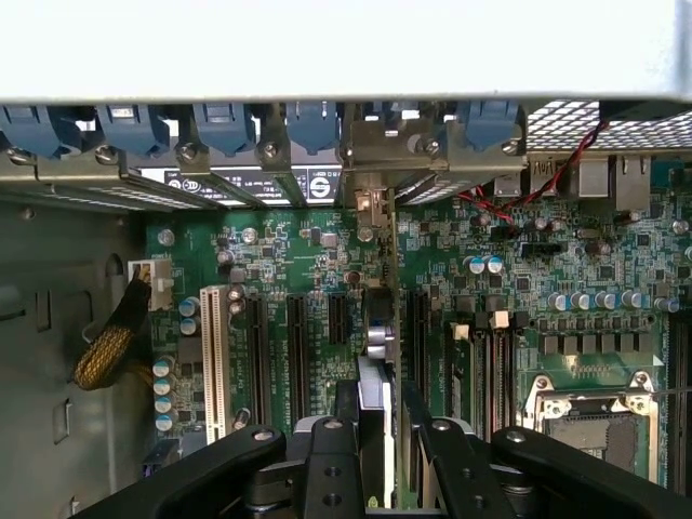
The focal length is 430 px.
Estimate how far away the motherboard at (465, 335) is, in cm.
22.9
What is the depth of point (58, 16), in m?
0.062
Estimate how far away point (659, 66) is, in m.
0.068
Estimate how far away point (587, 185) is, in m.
0.194
